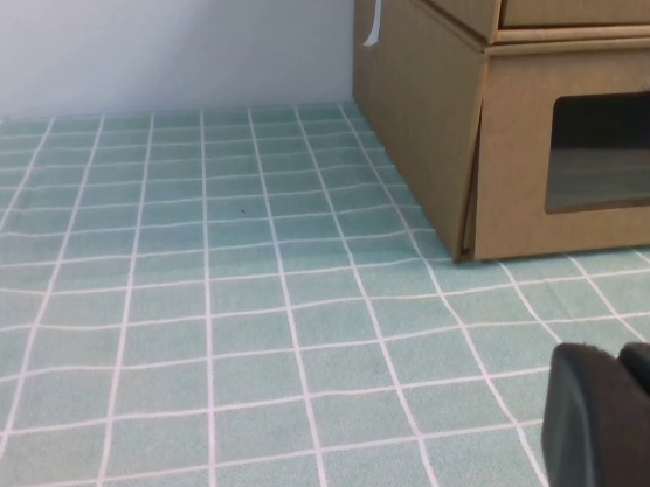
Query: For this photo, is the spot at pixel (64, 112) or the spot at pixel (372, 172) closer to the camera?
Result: The spot at pixel (372, 172)
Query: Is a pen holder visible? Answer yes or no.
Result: No
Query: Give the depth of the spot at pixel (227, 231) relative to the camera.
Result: About 19 inches
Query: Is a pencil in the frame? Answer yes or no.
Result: No
